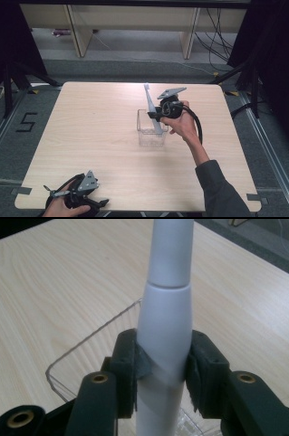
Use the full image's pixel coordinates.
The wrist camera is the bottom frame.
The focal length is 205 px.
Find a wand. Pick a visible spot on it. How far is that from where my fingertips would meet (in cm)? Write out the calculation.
Where the fingertips would meet: pixel (157, 343), depth ≈ 11.2 cm
Wand: pixel (163, 336), depth ≈ 8.3 cm
Ahead = object depth − fingertip depth = 8.3 − 11.2 = -2.9 cm
Right of the fingertips ≈ 0.0 cm
Down from the fingertips ≈ -0.5 cm
Distance = √(ahead² + right² + down²) = √((-2.9)² + 0.0² + (-0.5)²) = 2.9 cm
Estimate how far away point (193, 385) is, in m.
0.084
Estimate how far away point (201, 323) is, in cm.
28.0
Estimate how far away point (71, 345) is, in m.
0.267
